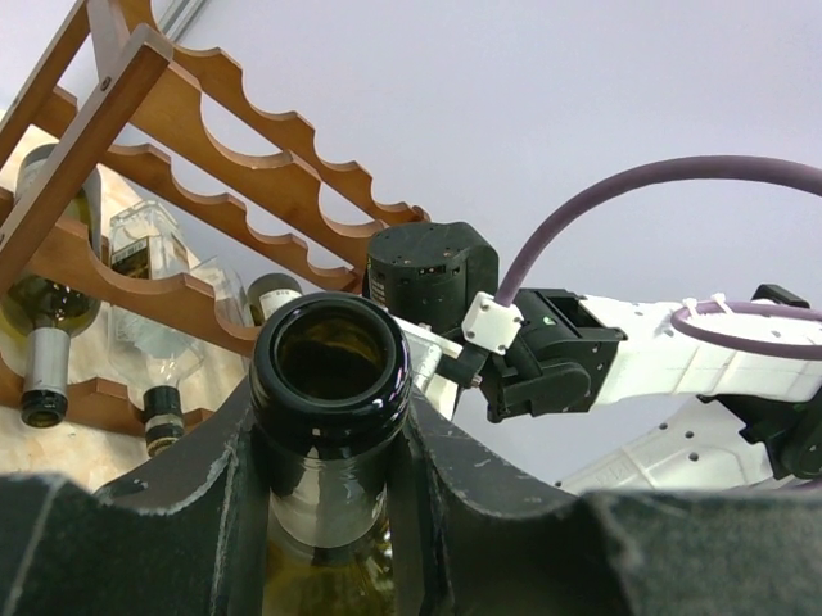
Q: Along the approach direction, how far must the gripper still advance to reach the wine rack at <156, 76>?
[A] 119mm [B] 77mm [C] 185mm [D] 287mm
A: [C]
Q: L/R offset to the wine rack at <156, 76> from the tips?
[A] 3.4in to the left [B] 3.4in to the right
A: [A]
